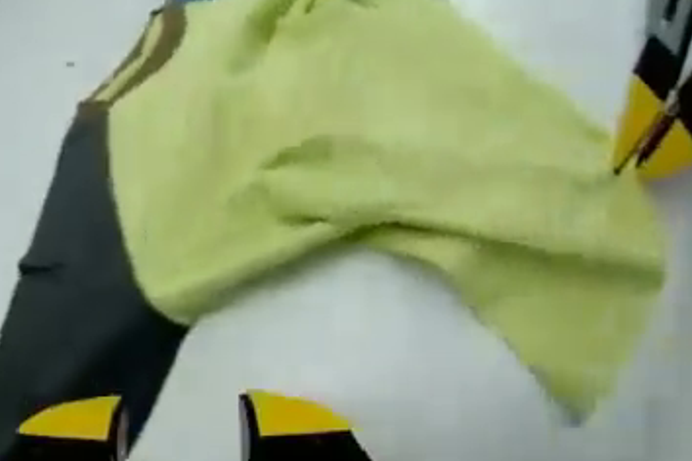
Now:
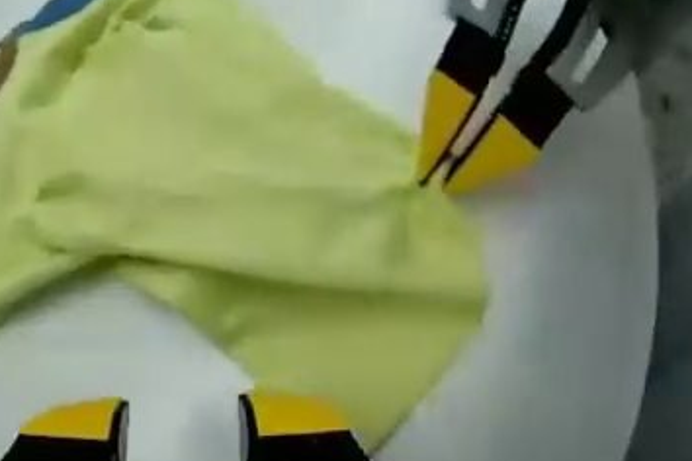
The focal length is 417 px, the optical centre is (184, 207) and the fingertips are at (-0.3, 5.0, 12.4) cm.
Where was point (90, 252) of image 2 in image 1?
[353, 222]
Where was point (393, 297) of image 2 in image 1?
[608, 268]
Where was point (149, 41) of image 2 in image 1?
[360, 15]
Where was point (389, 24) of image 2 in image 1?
[562, 22]
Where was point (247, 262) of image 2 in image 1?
[508, 232]
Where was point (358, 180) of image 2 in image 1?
[578, 164]
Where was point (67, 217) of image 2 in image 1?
[326, 184]
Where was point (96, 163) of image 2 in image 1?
[348, 128]
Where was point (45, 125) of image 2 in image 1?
[255, 92]
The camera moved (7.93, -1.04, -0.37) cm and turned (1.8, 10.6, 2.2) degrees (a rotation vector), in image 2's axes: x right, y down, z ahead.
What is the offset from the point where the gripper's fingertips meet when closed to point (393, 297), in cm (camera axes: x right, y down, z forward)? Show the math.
In image 1: (608, 268)
Lens distortion: too large to triangulate
Depth ≈ 13.3 cm
Right of the camera ≈ 7.5 cm
Down from the camera ≈ 3.2 cm
Offset = (right, down, depth) - fingertips = (7.5, 3.2, 13.3) - (-0.3, 5.0, 12.4) = (7.8, -1.8, 0.9) cm
Is that point where the fingertips would close? no
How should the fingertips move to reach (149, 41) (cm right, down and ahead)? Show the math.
In image 1: (360, 15)
Lens distortion: too large to triangulate
Depth ≈ 23.9 cm
Right of the camera ≈ -2.2 cm
Down from the camera ≈ -10.1 cm
Offset = (right, down, depth) - fingertips = (-2.2, -10.1, 23.9) - (-0.3, 5.0, 12.4) = (-1.9, -15.1, 11.5) cm
Is that point where the fingertips would close? no
